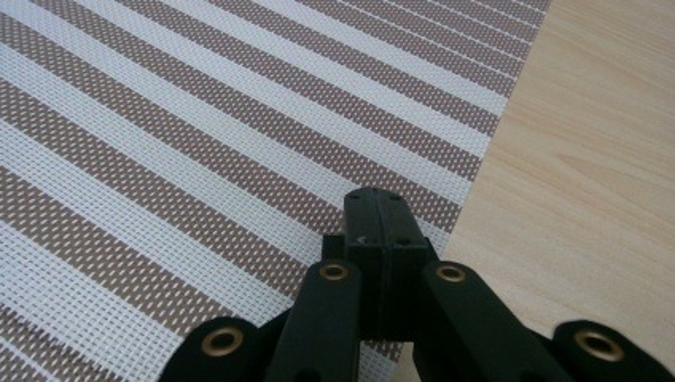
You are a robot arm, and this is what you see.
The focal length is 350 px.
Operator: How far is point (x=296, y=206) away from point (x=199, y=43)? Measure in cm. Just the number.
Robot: 8.6
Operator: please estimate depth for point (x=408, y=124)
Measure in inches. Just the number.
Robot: 5.4
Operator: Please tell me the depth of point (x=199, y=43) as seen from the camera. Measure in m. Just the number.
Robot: 0.147
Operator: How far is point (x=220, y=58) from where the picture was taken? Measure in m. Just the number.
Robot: 0.145
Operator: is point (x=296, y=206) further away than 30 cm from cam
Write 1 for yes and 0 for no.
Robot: 0
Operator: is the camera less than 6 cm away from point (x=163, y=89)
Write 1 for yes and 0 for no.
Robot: 0
